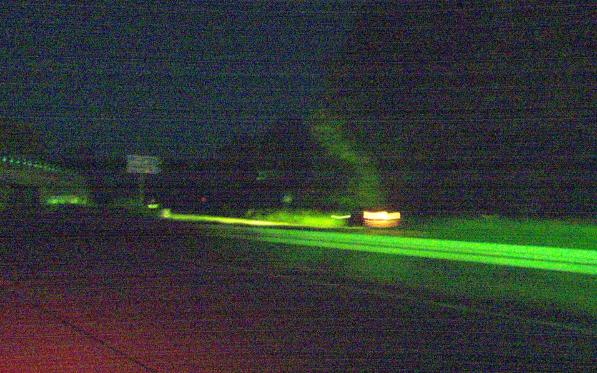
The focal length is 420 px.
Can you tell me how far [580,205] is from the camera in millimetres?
22885

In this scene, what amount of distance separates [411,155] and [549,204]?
10.2m

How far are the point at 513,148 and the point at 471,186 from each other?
136 inches

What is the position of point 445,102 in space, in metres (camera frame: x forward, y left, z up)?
(23.09, -8.35, 4.64)

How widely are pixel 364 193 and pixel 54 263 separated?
95.1 ft

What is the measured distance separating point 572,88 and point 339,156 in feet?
76.0

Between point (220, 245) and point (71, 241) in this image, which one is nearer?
point (220, 245)

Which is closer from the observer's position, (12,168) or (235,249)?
(235,249)

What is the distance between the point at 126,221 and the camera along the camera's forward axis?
49.5 ft

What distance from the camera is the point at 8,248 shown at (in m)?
13.3

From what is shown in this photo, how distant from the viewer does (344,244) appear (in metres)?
8.06

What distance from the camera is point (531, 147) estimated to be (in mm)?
23229

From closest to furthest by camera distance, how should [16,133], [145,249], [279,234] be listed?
[279,234], [145,249], [16,133]

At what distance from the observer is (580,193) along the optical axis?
22.8 m

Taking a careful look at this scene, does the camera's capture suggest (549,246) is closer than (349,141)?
Yes

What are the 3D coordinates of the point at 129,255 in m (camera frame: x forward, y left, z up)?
(10.97, 4.30, -1.72)

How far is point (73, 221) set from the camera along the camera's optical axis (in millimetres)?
18529

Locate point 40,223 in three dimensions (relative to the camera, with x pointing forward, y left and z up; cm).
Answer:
(2248, 1328, -186)

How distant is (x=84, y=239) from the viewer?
15731mm

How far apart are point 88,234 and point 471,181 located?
21.6 m

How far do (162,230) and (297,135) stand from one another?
5691 centimetres

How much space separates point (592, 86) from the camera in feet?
62.2

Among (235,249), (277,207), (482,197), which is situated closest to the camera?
(235,249)
